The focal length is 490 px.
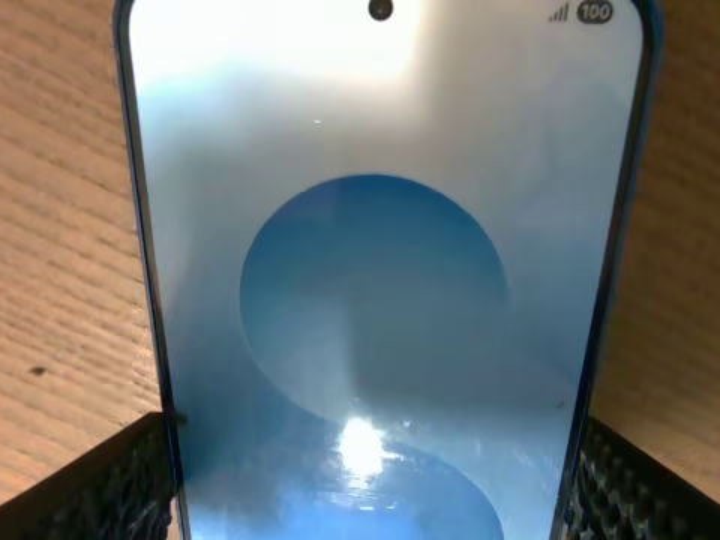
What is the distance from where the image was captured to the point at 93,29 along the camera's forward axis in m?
0.08

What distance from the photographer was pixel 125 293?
92 mm

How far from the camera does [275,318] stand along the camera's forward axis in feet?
0.27

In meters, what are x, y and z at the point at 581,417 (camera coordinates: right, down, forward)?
(0.039, 0.026, 0.084)

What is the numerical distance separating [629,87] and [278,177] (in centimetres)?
5.2

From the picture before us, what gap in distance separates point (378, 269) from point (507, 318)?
23 mm

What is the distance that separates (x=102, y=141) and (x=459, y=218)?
0.06m

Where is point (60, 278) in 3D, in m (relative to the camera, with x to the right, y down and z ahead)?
(-0.056, 0.002, 0.092)

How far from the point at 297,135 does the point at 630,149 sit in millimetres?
49

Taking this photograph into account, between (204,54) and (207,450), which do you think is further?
(207,450)

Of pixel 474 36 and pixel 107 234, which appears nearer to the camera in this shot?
pixel 474 36

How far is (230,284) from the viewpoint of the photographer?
0.266 feet

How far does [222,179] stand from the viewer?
0.08m

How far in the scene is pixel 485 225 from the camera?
0.245ft

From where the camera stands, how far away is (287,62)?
0.07 metres

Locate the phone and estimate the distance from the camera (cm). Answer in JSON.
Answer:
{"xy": [380, 302], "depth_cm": 8.0}

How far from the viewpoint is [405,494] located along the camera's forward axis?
0.296ft
